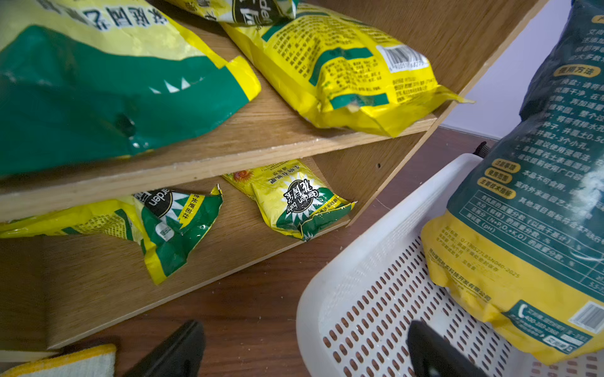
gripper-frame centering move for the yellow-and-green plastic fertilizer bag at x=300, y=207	2 millimetres to the left; 26 millimetres down
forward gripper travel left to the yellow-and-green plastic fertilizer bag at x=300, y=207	148 millimetres
